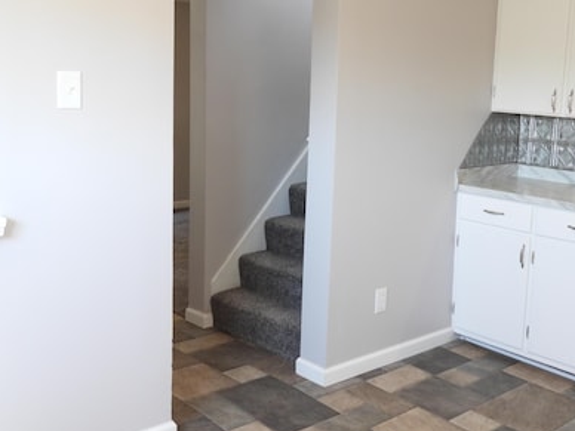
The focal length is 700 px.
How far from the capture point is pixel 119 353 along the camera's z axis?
264 cm

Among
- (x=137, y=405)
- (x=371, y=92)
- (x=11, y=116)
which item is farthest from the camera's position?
(x=371, y=92)

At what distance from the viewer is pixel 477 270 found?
380 centimetres

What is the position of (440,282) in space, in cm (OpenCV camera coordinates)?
(84, 36, 386)

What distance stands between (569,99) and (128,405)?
261cm

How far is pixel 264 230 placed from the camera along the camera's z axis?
4.20 m

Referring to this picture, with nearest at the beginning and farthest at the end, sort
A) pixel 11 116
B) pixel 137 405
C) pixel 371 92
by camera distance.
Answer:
pixel 11 116
pixel 137 405
pixel 371 92

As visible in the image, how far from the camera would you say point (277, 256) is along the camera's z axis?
4.10 m

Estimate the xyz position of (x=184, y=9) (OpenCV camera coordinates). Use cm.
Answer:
(-105, -209, 702)

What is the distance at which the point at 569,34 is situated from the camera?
3.55 meters

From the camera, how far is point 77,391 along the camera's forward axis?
2.56 meters

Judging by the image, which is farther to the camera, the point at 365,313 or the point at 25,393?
the point at 365,313

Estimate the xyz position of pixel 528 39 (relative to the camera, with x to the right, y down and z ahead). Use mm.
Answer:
(1301, -952, 3704)

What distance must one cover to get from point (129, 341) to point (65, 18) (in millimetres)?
1187

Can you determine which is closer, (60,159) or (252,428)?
(60,159)

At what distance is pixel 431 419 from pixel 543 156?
1.80 metres

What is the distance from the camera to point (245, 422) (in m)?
3.03

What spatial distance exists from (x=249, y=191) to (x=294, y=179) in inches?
13.5

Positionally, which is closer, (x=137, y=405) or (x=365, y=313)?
(x=137, y=405)

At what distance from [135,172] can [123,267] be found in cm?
35

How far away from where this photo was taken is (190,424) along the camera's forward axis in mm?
3004

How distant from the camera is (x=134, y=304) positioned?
8.69ft

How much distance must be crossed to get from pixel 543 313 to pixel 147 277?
202 centimetres
